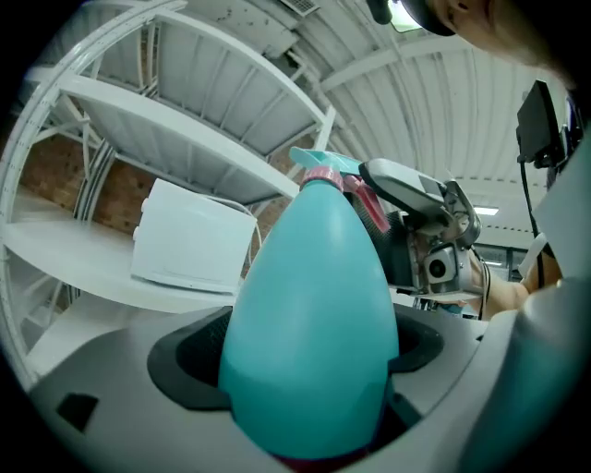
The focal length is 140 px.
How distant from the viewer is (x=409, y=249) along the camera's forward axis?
0.462 ft

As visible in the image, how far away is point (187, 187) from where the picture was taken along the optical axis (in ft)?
2.29

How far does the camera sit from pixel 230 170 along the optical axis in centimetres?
45.9

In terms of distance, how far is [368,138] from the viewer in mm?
1508

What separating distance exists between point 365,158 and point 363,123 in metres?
0.47

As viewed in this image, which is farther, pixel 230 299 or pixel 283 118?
pixel 283 118

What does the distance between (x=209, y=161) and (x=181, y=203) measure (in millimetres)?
249

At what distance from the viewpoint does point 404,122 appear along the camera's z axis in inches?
42.89

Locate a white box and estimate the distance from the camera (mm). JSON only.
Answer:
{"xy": [190, 241], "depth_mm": 300}

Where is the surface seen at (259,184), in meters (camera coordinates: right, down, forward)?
(-0.169, -0.214, 0.543)

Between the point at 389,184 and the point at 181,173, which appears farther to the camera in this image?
the point at 181,173

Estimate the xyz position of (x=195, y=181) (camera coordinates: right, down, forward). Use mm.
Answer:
(-620, -324, 684)

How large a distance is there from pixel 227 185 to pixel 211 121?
1.829 feet

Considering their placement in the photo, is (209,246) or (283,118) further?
(283,118)

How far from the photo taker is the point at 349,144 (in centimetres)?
135.1

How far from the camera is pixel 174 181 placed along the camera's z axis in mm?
636

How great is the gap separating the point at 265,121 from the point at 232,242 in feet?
2.38

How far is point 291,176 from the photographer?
666 millimetres
